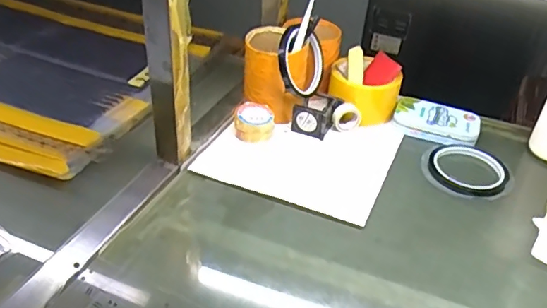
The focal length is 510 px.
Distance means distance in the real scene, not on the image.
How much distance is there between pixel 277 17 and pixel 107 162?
0.335 metres

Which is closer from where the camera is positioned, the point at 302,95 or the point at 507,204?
the point at 507,204

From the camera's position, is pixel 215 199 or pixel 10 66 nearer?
pixel 215 199

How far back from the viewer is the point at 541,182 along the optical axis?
614 millimetres

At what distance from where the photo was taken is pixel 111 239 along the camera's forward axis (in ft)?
1.644

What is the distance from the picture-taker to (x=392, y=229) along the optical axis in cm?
52.8

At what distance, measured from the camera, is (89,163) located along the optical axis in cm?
58.5

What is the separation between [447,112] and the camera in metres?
0.688

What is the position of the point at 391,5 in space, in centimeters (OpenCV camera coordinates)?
(36.9, -46.4, 162.2)

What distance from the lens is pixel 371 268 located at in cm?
48.3

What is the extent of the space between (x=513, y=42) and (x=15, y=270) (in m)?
1.346

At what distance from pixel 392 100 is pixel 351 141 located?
0.081 meters

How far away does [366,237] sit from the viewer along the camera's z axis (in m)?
0.515

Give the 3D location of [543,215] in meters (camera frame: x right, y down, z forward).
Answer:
(0.298, 0.068, 0.559)

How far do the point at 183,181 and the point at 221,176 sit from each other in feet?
0.162

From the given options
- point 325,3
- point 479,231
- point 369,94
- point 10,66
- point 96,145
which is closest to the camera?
point 479,231

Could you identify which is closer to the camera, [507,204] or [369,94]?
[507,204]

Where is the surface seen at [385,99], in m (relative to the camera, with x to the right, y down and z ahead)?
(0.149, -0.072, 0.685)

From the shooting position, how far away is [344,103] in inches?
26.25

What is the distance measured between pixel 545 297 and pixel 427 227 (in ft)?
0.410

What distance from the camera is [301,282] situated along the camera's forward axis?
18.30 inches

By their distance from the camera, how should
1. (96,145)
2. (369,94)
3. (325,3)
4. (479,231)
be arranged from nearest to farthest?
(479,231) → (96,145) → (369,94) → (325,3)

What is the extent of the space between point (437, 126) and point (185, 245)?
14.35 inches
